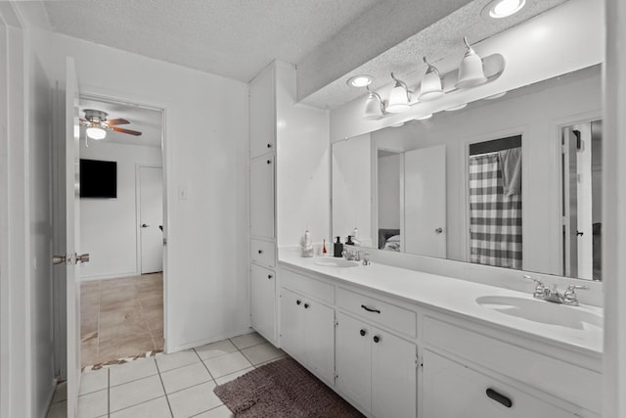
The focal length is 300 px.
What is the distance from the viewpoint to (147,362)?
2371 millimetres

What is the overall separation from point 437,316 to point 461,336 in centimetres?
11

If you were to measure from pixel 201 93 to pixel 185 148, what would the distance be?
1.73 feet

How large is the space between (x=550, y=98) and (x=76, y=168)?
268cm

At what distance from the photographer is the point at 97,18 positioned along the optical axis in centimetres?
195

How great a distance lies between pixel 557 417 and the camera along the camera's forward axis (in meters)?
0.97

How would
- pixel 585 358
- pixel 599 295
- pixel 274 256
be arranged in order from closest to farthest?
pixel 585 358 < pixel 599 295 < pixel 274 256

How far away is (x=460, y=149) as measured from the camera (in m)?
1.79

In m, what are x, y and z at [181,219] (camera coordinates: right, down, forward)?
(-1.14, 0.09, 2.60)

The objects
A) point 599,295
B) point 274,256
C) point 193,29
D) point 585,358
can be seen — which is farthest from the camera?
point 274,256

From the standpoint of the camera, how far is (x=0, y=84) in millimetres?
1250

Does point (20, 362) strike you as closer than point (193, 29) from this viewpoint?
Yes

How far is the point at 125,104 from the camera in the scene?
238 cm

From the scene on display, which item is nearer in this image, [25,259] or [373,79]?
[25,259]

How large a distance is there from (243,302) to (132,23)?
2.37m

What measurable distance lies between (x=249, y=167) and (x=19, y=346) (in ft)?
6.58

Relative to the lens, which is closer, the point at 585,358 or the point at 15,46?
the point at 585,358

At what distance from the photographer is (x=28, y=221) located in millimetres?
1349

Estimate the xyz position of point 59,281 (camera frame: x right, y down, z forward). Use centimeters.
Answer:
(-181, 52, 214)

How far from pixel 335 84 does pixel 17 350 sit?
2.30 meters

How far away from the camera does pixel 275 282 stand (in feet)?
8.18

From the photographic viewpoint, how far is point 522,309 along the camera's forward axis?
1.35 m

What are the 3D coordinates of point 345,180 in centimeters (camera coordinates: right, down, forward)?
(29, -25, 265)
